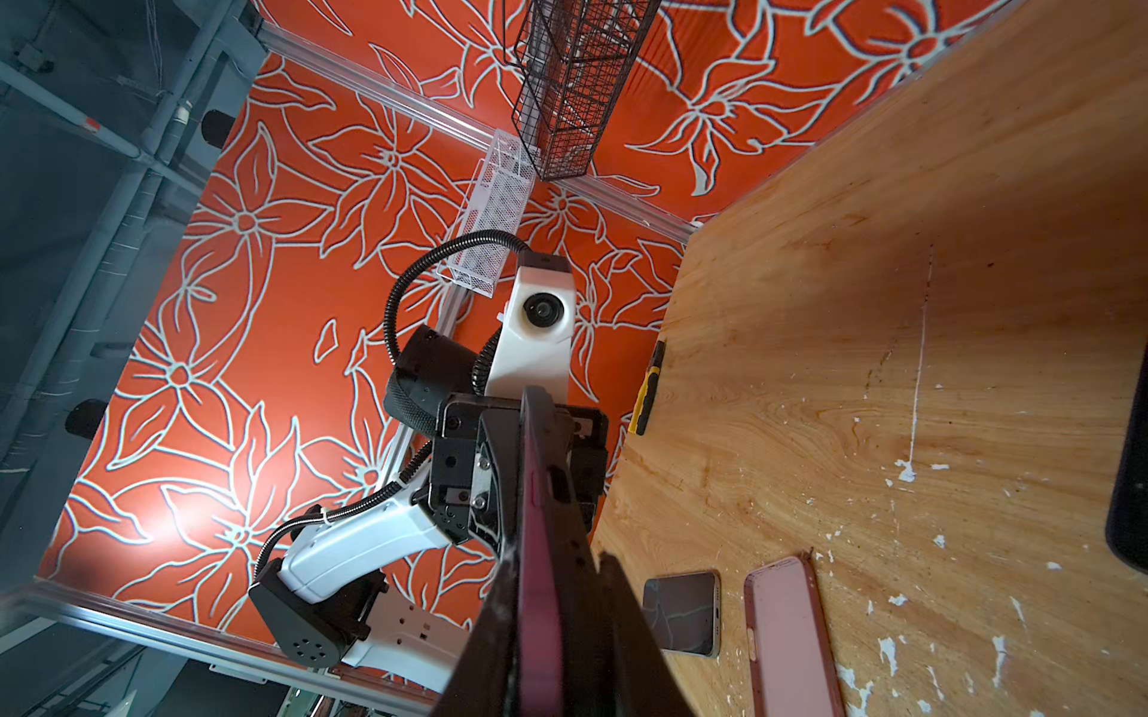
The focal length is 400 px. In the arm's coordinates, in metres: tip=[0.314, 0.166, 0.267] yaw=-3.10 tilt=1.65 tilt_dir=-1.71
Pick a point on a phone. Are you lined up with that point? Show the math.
Phone: pixel (547, 559)
Spot straight below the gripper: below the image
Error right in the image: about 0.011 m
Error up in the image: about -0.009 m (as if seen from straight overhead; perspective puts the point's pixel above the landing spot)
Image right, in the arm's axes = (cos(yaw), sin(yaw)) = (cos(-3.10), sin(-3.10)) = (-0.999, -0.042)
Image up, in the arm's axes = (-sin(yaw), cos(yaw)) = (0.042, -0.999)
Move = error right * image right + error up * image up = 0.011 * (-0.999, -0.042) + (-0.009) * (0.042, -0.999) = (-0.011, 0.009) m
Goal = tip + move = (0.314, 0.166) + (-0.011, 0.009) = (0.303, 0.175) m
Length of the move = sqrt((-0.011)^2 + 0.009^2) = 0.014 m
Lined up (within 0.02 m)? 0.014 < 0.02, so yes
